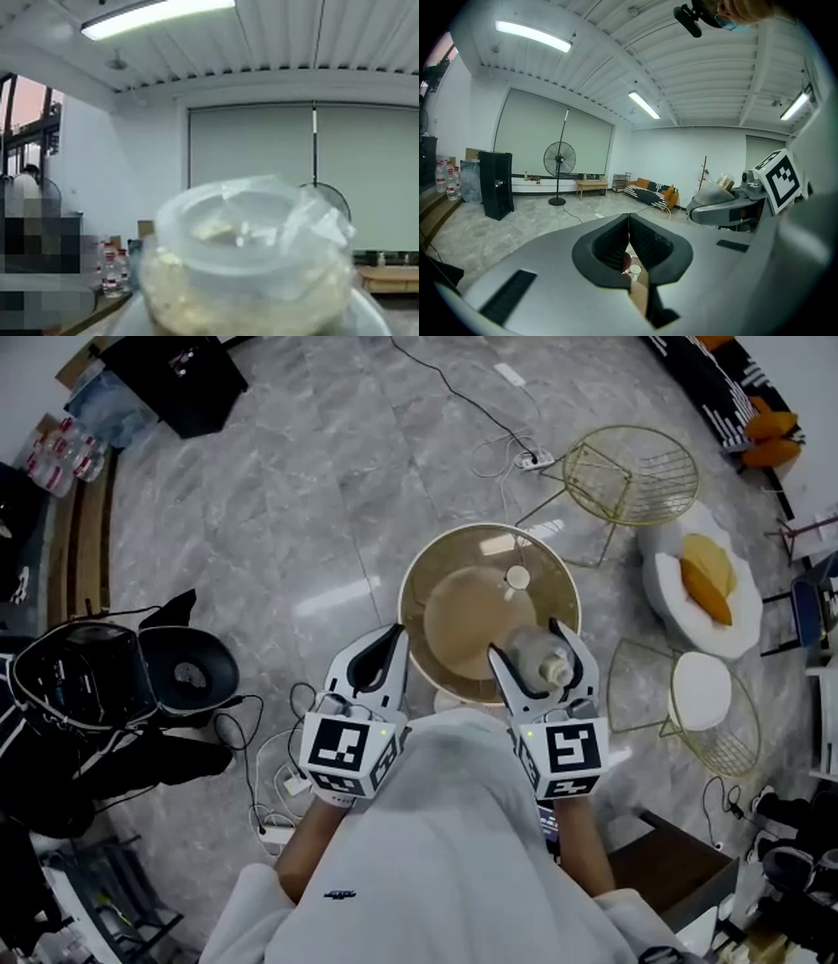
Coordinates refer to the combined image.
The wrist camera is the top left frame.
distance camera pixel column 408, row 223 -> The depth is 99.0in.
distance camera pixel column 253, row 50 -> The depth is 110.1in.
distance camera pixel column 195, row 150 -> The depth is 143.7in.
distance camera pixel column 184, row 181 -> The depth is 139.0in.
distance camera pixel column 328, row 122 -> The depth is 122.4in.
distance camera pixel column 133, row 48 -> The depth is 110.5in.
